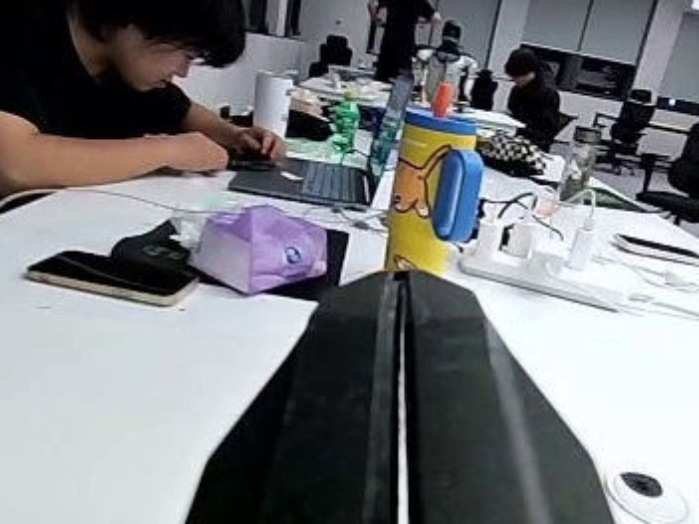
(1) So how far away from us is the surface at (32, 246) in this picture in m? No need to be exact.
Solution: 0.66
(2) depth from camera for the surface at (510, 244)
Measure in m. No need to be exact.
Solution: 0.82
(3) Looking at this photo, what's the depth of the surface at (102, 387) in m? No need to be exact.
Solution: 0.44
(4) Depth of the surface at (419, 373) from the viewer in m? No need to be exact.
Solution: 0.07
